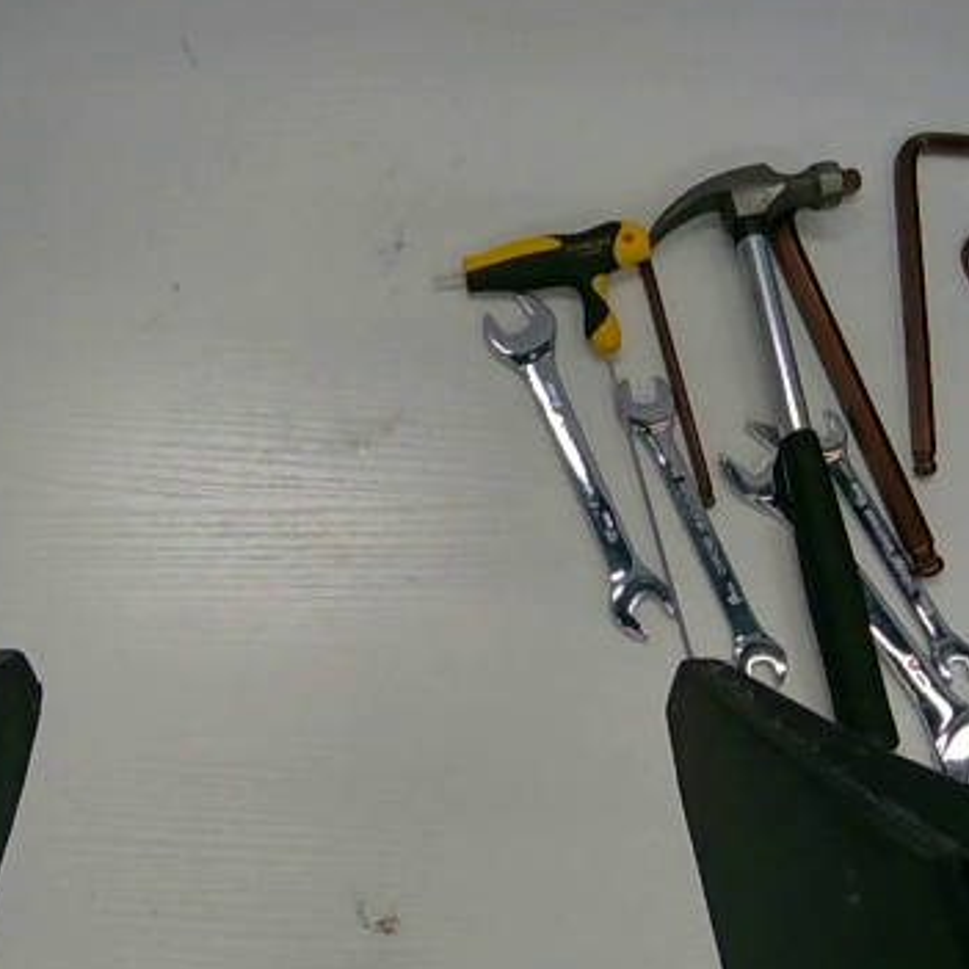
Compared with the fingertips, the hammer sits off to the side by 152 millimeters right.
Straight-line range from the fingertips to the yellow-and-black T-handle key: 333 millimeters.
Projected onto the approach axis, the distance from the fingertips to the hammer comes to 311 millimeters.
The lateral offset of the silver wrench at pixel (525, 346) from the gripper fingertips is 60 millimeters right.
